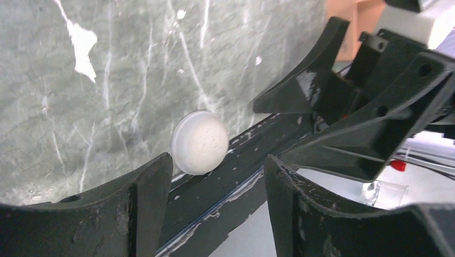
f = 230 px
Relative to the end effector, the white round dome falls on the left.
